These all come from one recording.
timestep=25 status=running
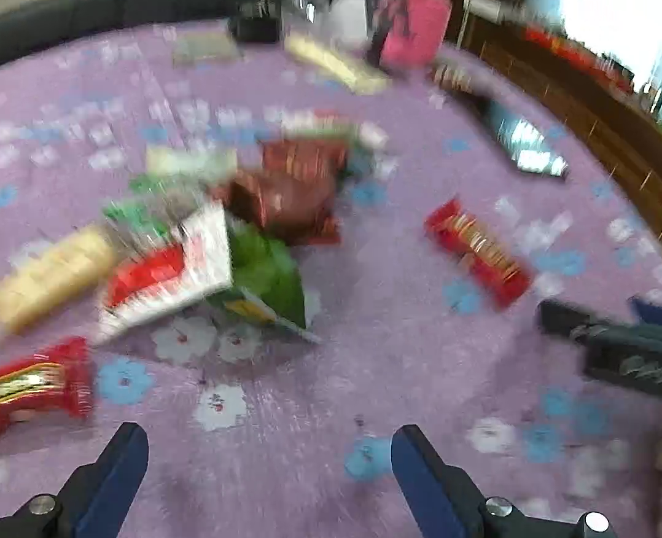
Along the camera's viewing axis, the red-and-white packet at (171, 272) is 13.6 cm out.
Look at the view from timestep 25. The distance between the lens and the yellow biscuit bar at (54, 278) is 13.9 cm.
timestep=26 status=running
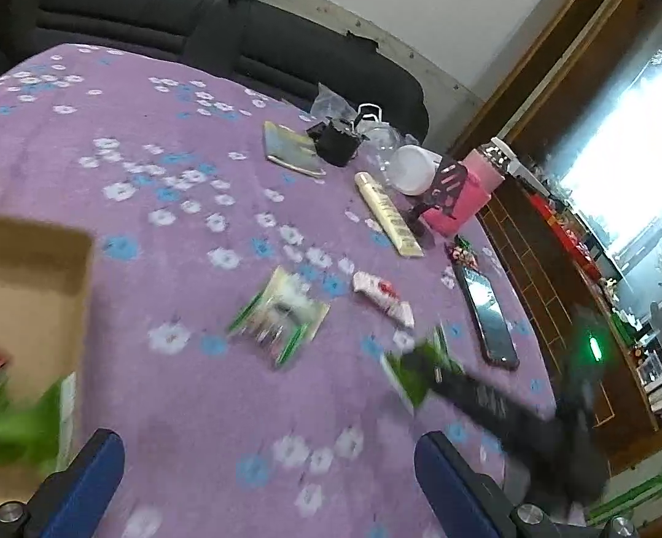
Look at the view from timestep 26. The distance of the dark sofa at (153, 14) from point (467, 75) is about 143.2 cm.
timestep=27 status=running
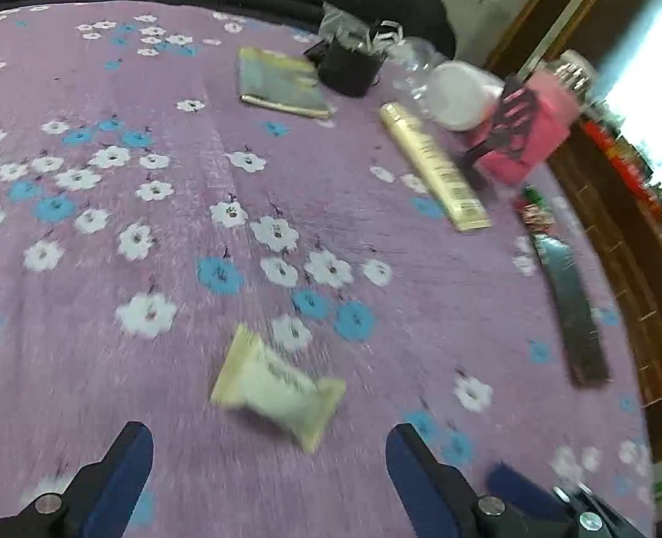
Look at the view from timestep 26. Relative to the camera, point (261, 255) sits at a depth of 32.8 cm.
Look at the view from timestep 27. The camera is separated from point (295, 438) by 15.3 cm.
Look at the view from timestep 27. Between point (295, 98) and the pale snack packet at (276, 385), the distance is 25.9 cm.
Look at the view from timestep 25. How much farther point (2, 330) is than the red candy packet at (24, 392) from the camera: 2.2 cm.
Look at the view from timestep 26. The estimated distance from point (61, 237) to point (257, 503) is 20.4 cm.
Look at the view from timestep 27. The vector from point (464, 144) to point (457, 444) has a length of 34.4 cm.
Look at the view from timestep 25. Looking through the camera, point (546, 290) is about 20.9 cm away.
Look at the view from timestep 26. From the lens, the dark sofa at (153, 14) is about 100.9 cm away.
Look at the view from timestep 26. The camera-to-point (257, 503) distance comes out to 18.4 cm.
